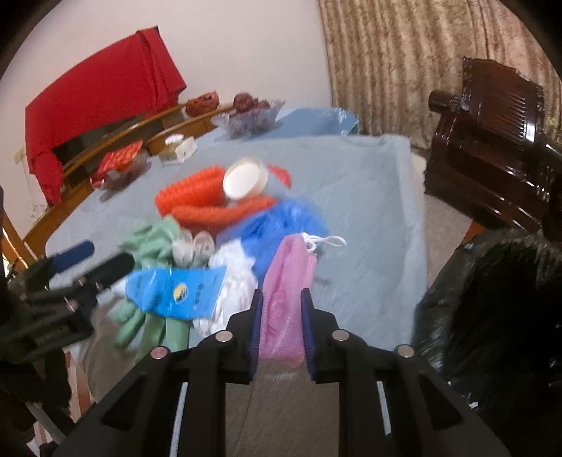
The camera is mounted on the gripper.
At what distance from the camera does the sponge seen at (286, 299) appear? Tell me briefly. It's about 11.0 cm away.
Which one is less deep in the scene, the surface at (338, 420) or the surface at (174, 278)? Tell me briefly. The surface at (338, 420) is nearer the lens.
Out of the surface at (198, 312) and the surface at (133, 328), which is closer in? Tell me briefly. The surface at (198, 312) sits closer.
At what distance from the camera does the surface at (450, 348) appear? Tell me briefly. I'd estimate 9.6 cm.
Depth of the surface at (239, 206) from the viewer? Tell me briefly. Estimated at 21.0 cm.
